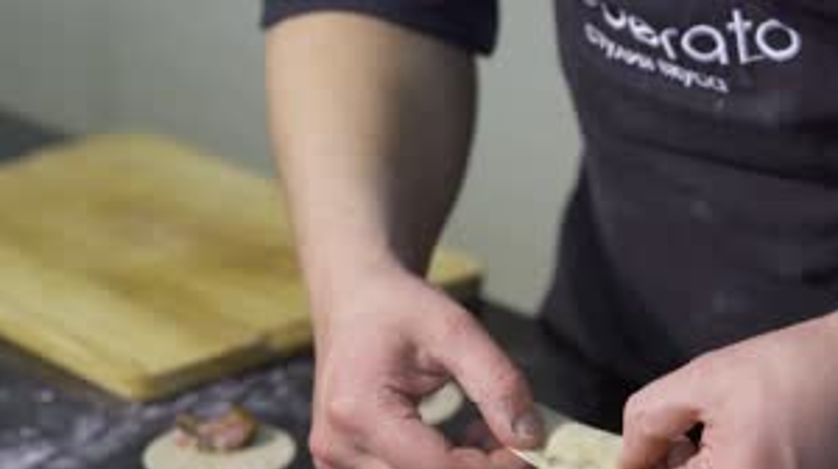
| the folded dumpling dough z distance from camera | 1.43 meters. |
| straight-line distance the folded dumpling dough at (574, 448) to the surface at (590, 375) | 0.27 meters. |
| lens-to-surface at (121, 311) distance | 1.77 meters. |
